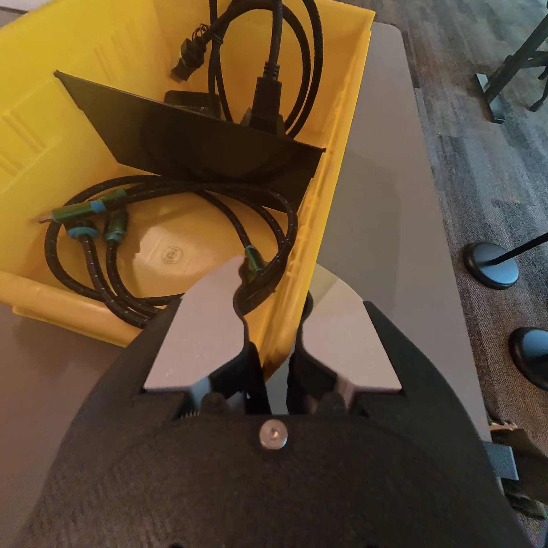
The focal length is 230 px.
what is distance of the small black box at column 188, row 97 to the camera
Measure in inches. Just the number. 9.9
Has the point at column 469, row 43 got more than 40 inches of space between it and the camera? Yes.
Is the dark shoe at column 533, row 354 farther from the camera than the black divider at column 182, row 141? Yes.
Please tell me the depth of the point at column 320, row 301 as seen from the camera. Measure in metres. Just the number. 0.094
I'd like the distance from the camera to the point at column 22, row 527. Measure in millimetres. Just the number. 125
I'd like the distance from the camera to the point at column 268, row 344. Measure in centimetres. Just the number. 10.1
